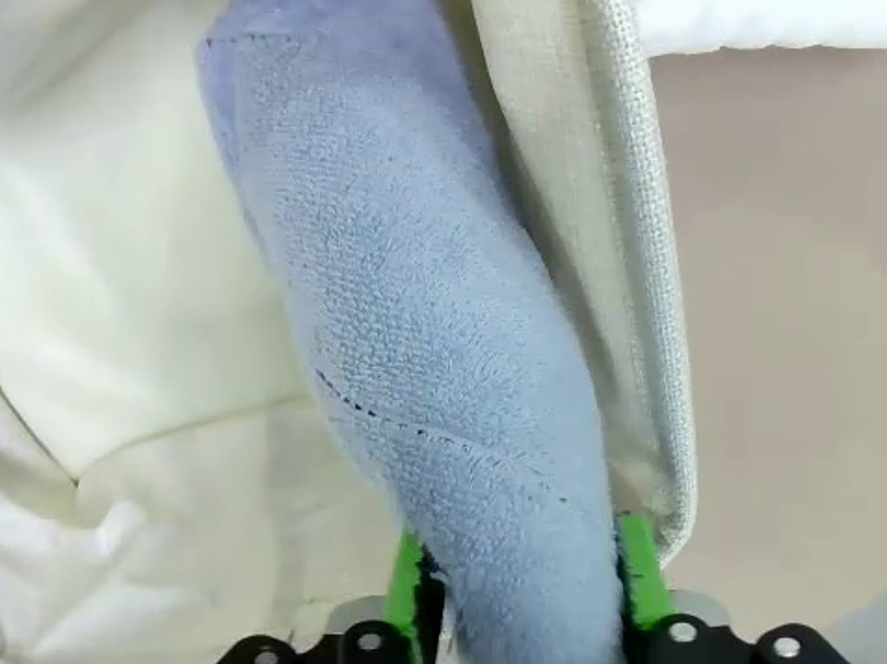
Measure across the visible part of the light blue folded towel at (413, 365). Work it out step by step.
Physical size ≈ 5.3 cm
Edge pixels: (324, 403), (561, 305)
Apparent size = √((561 - 324)² + (403 - 305)²) = 256 px
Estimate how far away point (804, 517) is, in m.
0.437
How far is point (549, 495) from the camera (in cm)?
12.3
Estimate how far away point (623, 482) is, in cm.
19.9
